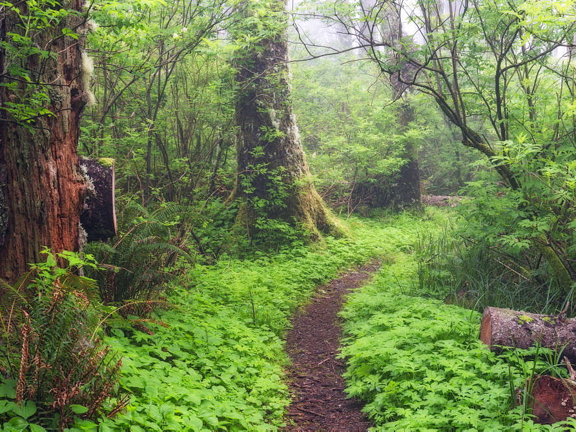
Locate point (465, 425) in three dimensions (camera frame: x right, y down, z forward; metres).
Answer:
(1.34, 1.58, 3.38)

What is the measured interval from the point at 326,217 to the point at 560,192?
5.98 metres

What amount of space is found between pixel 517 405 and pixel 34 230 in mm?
4282

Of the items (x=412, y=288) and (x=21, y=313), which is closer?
(x=21, y=313)

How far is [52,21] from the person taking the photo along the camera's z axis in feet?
13.7

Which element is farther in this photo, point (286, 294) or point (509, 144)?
point (286, 294)

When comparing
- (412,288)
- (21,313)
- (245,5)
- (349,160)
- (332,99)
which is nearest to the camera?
(21,313)

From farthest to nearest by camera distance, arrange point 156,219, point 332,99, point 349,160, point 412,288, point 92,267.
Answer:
1. point 332,99
2. point 349,160
3. point 412,288
4. point 156,219
5. point 92,267

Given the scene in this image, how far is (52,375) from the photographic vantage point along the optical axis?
270 centimetres

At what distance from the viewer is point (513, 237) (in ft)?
17.1

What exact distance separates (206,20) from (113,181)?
3.67 meters

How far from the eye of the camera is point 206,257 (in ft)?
26.5

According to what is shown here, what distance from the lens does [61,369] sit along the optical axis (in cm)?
275

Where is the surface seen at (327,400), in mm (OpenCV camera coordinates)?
(381, 1803, 4361)

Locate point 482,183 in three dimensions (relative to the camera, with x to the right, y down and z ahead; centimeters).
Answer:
(274, -46, 633)

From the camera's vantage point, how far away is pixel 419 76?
13.4m

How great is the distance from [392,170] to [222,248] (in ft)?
22.4

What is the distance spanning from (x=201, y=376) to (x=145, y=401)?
0.83 meters

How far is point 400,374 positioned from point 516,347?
1.15 m

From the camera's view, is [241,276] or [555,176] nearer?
[555,176]

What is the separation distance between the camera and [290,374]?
192 inches

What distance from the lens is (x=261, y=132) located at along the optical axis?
383 inches

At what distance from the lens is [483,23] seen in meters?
5.95
